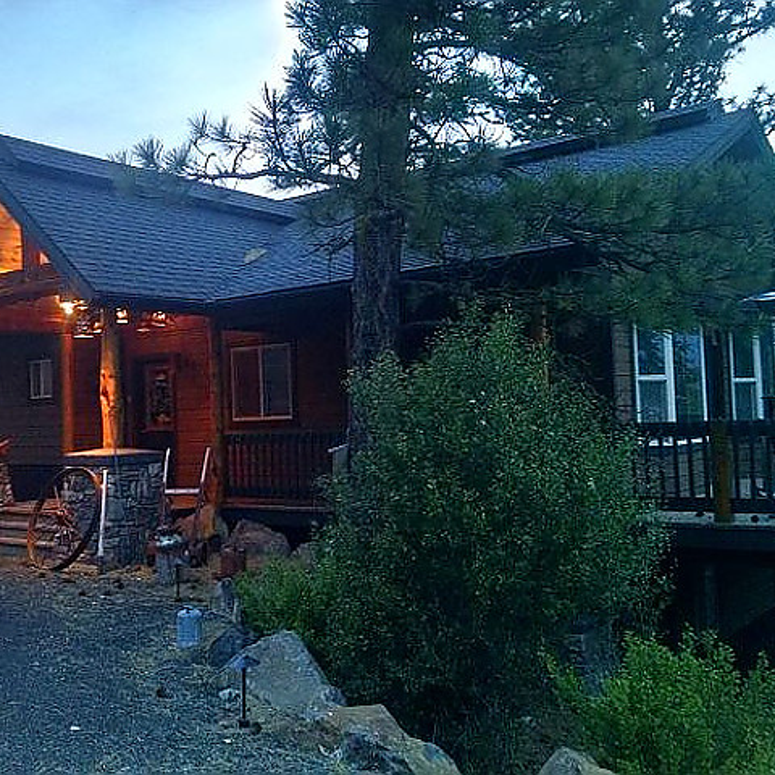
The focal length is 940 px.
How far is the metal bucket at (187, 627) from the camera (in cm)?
703.1
